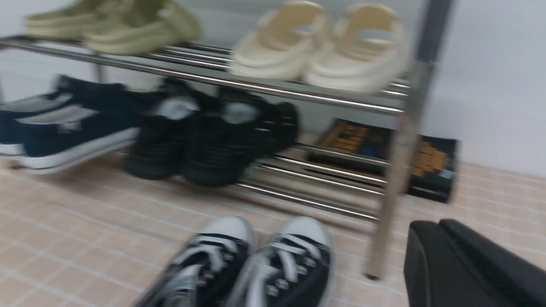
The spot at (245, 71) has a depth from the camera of 51 cm.
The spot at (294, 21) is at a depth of 57 cm.
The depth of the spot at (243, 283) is 39 cm.
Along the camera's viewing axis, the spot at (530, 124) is 74 cm out.
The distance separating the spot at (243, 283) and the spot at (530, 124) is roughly 65 cm.
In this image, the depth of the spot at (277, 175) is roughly 74 cm.
